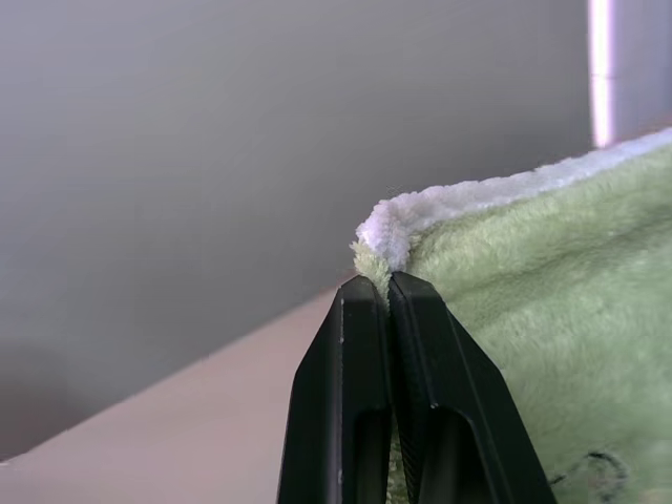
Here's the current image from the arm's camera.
Query: Under 91 mm from the camera, the point at 305,399? True or false?
Result: true
Query: Under 200 mm from the camera, the point at 460,364? True or false?
Result: true
Query: Under 80 mm from the camera, the point at 595,240? True or false?
Result: false
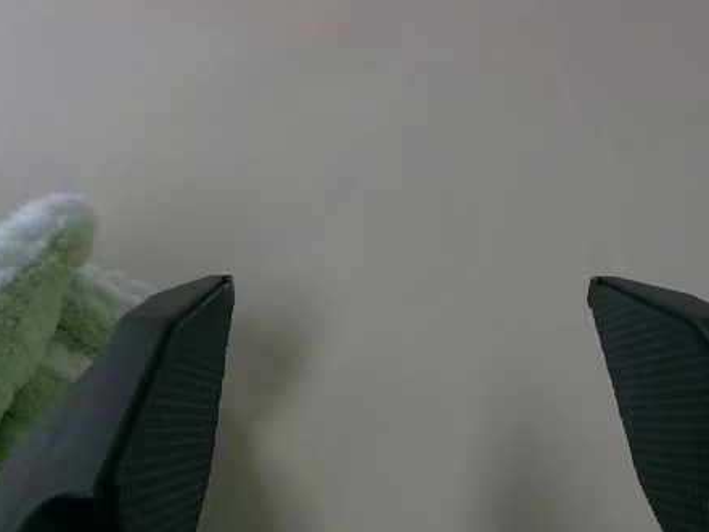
Query: Under 40 mm from the camera, the point at 666,433? True or false?
Result: false
Query: Under 200 mm from the camera, the point at 171,296? True or false?
Result: true
Query: Under 30 mm from the camera, the point at 159,397? True or false?
Result: false
